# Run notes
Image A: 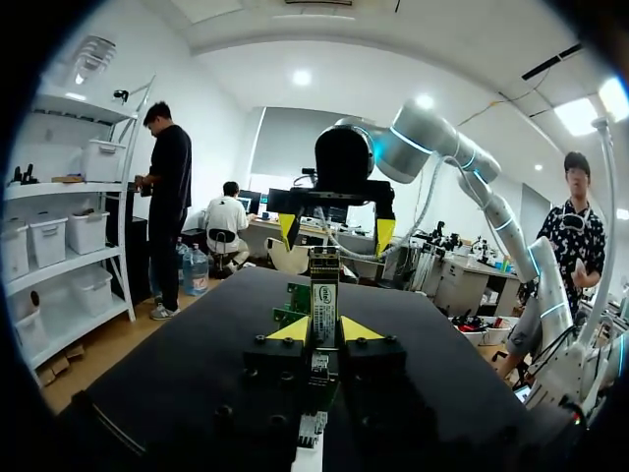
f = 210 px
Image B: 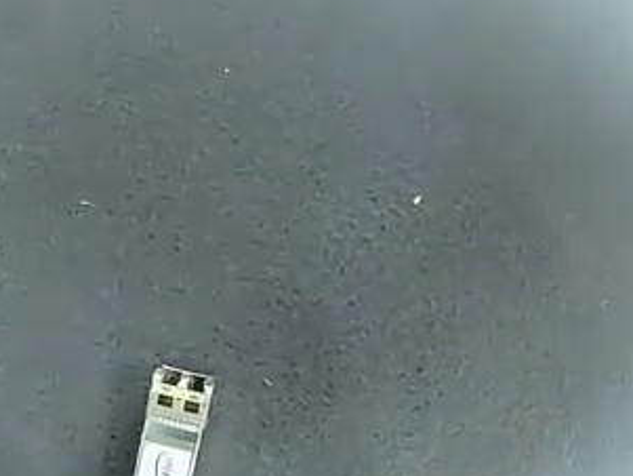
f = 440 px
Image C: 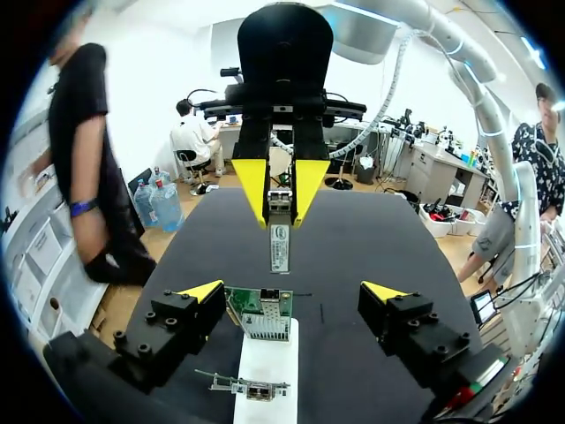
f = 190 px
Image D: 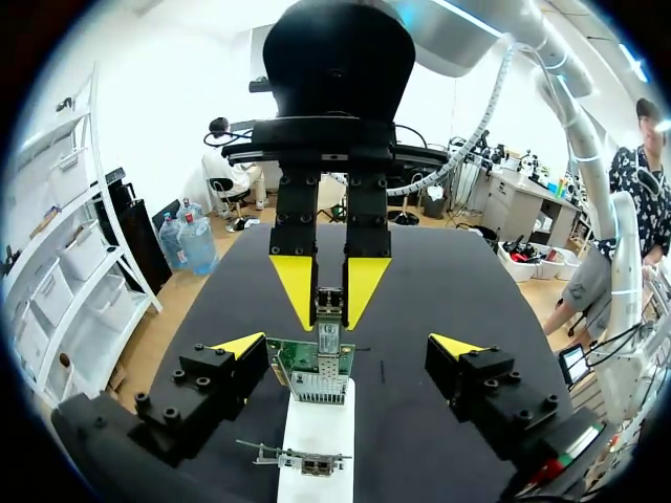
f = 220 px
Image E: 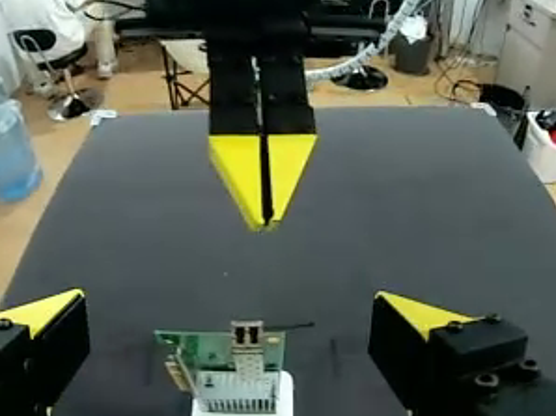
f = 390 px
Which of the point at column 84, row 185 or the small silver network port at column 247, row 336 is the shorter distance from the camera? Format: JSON {"result": "small silver network port at column 247, row 336"}
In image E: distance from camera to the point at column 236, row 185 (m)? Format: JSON {"result_m": 0.15}
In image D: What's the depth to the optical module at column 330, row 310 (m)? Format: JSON {"result_m": 0.11}
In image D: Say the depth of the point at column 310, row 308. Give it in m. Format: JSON {"result_m": 0.11}
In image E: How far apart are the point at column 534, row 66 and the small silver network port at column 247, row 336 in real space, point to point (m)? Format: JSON {"result_m": 1.97}
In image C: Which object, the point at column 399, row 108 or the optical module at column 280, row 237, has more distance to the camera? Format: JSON {"result": "point at column 399, row 108"}
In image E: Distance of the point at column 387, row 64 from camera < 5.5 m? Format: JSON {"result": true}
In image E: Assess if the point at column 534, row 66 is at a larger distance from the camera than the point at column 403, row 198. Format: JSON {"result": true}
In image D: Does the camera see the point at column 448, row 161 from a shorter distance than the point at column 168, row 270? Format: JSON {"result": true}
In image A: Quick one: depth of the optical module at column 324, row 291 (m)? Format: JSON {"result_m": 0.13}
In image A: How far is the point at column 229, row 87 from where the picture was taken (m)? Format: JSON {"result_m": 2.16}
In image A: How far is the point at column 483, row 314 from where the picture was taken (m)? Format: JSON {"result_m": 1.73}
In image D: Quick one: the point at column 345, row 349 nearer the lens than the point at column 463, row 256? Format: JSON {"result": true}
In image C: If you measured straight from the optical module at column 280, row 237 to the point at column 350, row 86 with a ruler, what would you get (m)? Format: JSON {"result_m": 2.93}
